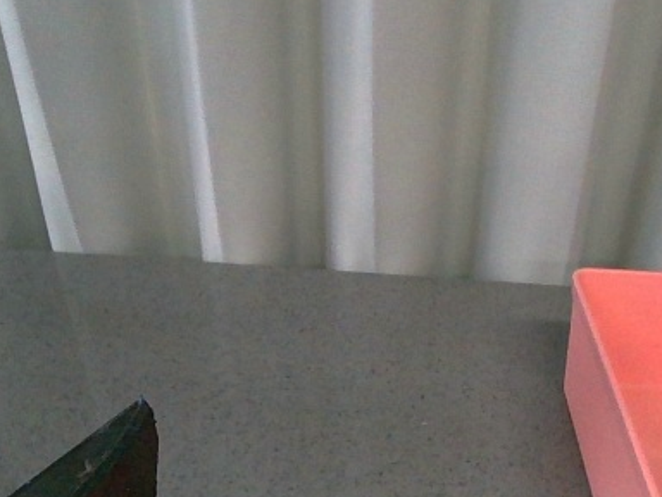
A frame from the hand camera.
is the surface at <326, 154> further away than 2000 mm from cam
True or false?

false

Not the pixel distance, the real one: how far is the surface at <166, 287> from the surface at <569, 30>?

~447 mm

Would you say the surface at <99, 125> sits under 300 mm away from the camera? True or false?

false

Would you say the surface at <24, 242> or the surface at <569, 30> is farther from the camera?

the surface at <24, 242>

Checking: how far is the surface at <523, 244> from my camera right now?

~684 mm

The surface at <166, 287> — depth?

~699 mm

